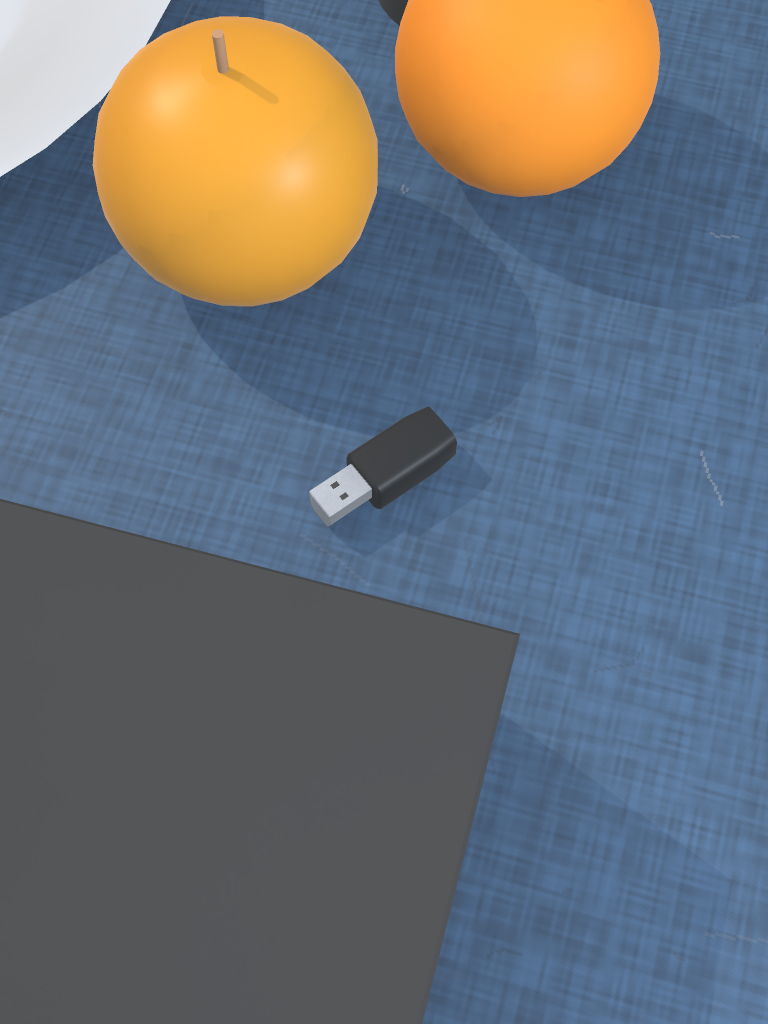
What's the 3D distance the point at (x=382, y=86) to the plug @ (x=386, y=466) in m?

0.12 meters

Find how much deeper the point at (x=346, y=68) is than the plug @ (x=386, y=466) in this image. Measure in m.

0.07 meters

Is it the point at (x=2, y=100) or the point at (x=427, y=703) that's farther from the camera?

The point at (x=2, y=100)

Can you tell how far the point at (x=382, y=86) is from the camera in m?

0.37 meters

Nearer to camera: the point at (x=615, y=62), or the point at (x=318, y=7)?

The point at (x=615, y=62)

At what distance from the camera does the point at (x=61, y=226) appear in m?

0.35 meters

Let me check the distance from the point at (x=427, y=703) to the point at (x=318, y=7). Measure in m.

0.23 meters

